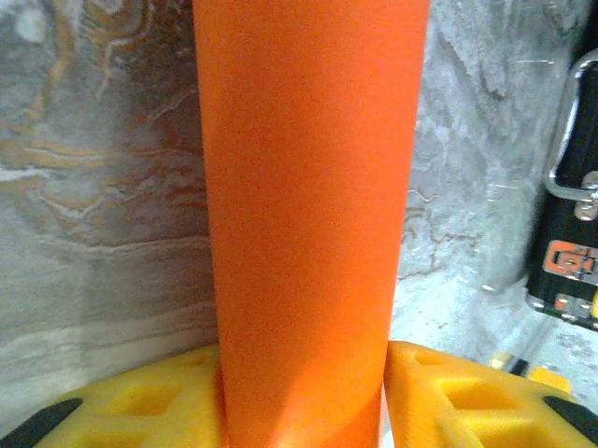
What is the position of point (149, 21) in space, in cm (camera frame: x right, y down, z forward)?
(-2.6, -3.5, 6.2)

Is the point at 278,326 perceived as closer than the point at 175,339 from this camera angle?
Yes

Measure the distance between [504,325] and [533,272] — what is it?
0.054 m

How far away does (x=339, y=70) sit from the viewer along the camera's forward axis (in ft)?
0.162

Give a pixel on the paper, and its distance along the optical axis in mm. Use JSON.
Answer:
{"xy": [308, 205], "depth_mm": 55}

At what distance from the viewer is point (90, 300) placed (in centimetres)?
6.7

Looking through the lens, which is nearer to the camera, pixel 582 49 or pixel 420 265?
pixel 420 265

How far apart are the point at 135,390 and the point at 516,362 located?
18.03 inches

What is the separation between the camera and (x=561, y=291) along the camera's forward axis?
286mm

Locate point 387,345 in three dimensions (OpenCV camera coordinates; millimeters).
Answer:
(18, 27, 81)

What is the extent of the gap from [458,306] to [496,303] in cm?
8.7

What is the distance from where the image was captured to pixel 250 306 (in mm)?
61

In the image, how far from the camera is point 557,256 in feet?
0.932

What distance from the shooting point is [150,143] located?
67mm

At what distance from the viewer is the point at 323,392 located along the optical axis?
0.216ft

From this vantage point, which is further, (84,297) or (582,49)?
(582,49)

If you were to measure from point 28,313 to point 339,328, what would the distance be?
0.052 metres

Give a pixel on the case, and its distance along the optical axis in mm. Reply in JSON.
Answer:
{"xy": [570, 252], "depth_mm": 278}

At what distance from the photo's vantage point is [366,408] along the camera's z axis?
0.246 ft
